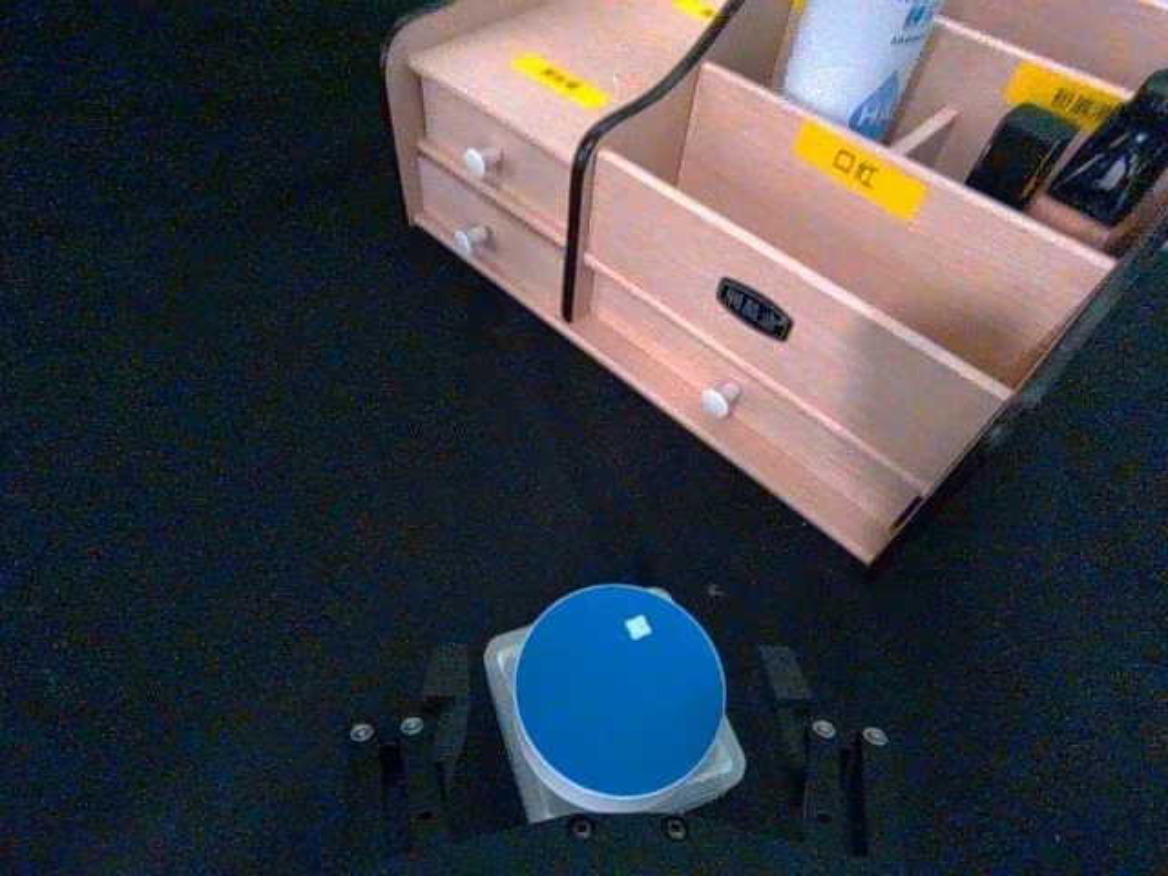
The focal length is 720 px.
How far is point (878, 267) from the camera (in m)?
0.267
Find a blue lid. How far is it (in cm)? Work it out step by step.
Pixel: (617, 676)
Edges: (620, 584), (620, 796)
Size in the image = 796 - 584 = 212 px
True size ≈ 5.1 cm
Depth = focal length * true size / size in the image = 720 * 5.1 / 212 = 17.3 cm
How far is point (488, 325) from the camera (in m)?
0.328
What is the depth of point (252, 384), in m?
0.300
